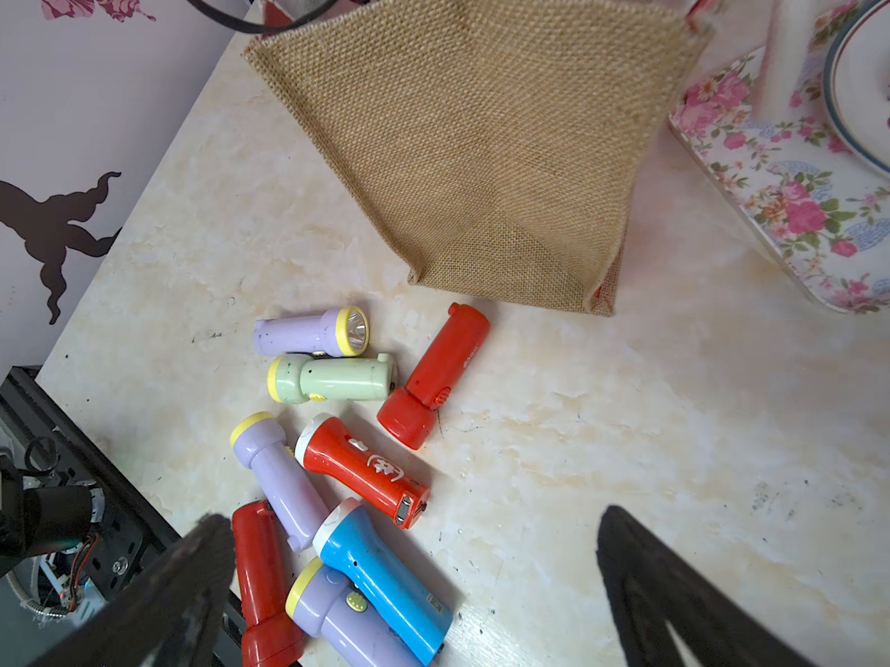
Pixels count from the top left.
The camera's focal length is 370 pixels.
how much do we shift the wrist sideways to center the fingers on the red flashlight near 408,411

left: 0.007m

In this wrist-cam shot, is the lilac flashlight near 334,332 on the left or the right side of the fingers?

left

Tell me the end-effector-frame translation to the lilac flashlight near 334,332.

left: 0.078m / down: 0.077m / forward: 0.245m

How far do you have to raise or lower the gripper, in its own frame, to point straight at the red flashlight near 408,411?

down: 0.112m

